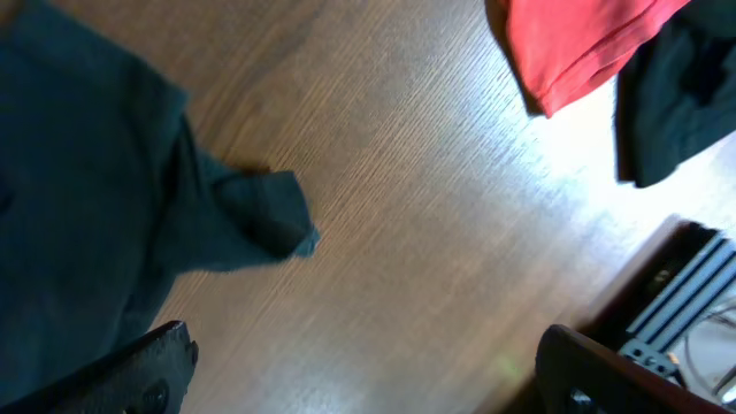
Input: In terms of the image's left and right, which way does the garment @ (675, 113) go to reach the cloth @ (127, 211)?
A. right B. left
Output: B
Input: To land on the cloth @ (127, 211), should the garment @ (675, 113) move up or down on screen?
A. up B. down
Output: B
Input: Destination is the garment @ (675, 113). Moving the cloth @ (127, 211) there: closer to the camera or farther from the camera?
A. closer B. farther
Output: B
